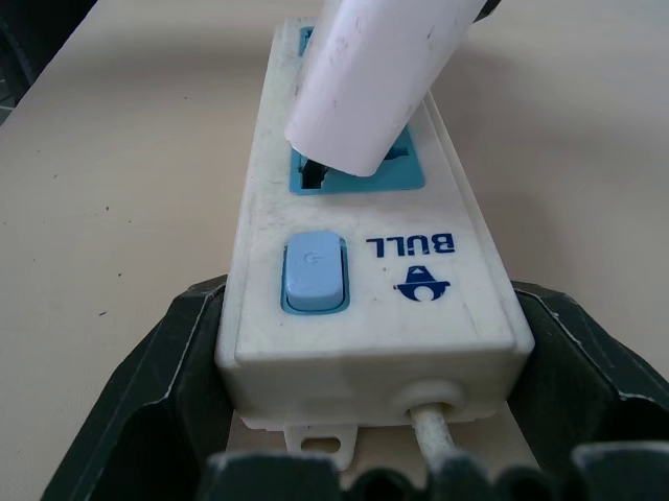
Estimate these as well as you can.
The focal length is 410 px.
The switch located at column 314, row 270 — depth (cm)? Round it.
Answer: 8 cm
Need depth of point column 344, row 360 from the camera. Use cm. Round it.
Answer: 7 cm
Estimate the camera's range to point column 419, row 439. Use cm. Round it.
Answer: 8 cm
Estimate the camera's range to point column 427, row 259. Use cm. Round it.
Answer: 8 cm
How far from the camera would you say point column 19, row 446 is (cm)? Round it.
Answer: 9 cm
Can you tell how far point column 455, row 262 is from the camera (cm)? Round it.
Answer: 8 cm
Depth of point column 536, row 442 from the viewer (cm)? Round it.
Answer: 7 cm
